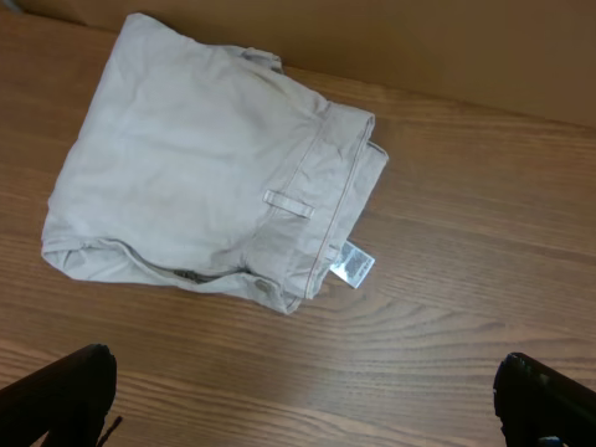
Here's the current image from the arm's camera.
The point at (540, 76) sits 41.0 cm from the camera.
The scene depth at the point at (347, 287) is 42.3 cm.
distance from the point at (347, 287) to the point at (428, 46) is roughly 26.2 cm
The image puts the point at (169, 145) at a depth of 39.9 cm.
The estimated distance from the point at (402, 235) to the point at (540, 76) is 21.8 cm.
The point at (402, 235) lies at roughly 44.0 cm from the camera.
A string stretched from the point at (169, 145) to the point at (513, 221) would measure 38.0 cm.
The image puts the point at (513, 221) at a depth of 44.7 cm.
